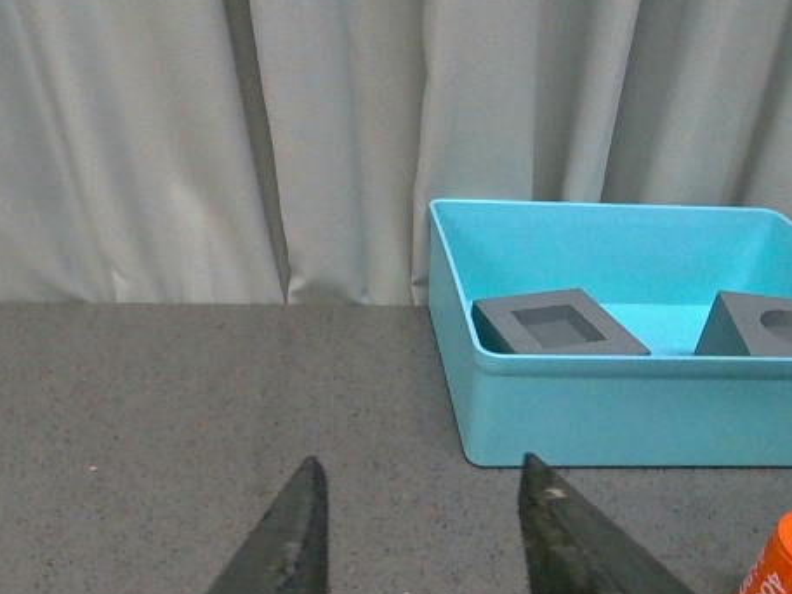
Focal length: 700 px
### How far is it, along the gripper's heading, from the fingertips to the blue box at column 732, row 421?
11.6 inches

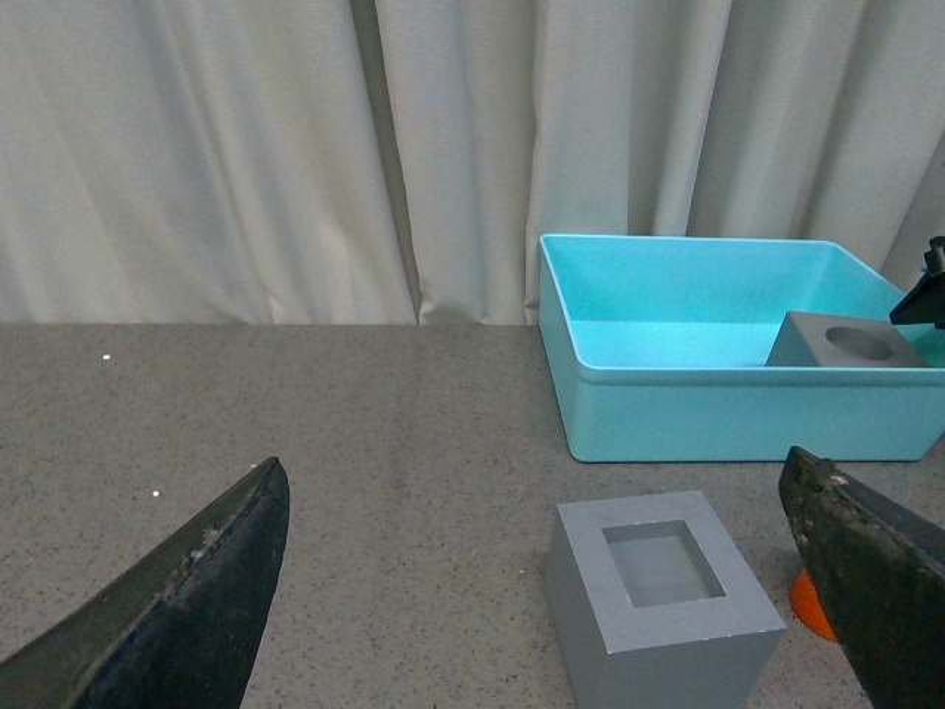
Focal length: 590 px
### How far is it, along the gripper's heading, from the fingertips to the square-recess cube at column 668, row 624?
4.0 inches

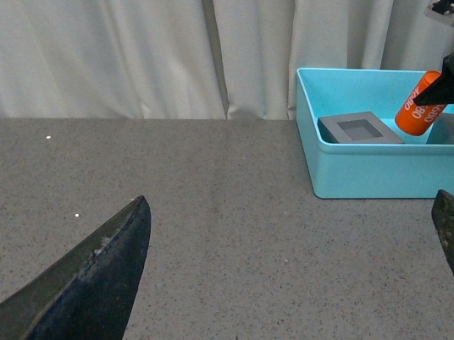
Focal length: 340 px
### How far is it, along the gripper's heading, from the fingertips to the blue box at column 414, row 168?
11.4 inches

